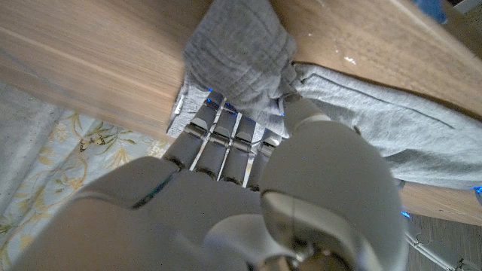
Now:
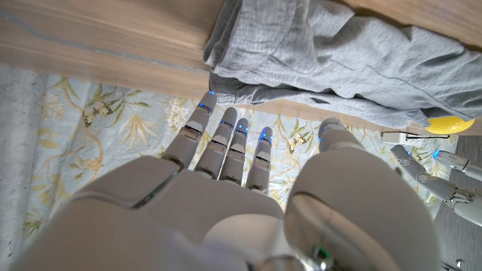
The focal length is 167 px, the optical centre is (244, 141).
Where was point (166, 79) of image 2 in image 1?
[150, 131]
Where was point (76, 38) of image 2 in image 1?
[96, 106]
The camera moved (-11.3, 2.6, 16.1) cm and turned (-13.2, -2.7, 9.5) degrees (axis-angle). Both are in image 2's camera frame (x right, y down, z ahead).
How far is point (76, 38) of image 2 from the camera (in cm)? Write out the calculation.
Match in image 1: (96, 106)
Lens distortion: small, but non-square pixels can throw off triangulation
Depth by eye ≈ 25.0 cm
